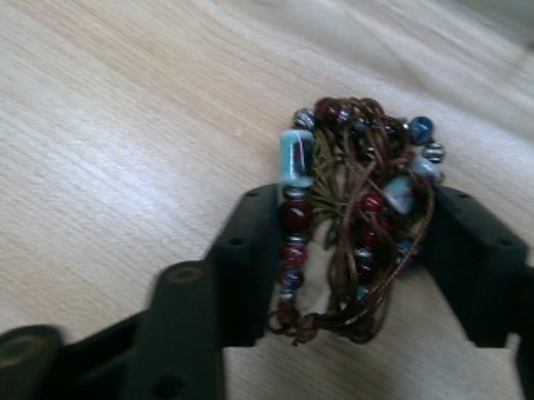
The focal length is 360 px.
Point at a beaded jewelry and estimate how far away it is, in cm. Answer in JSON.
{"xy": [359, 180], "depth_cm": 8.7}
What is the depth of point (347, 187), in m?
0.09
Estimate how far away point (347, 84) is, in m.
0.11
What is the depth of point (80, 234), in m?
0.11
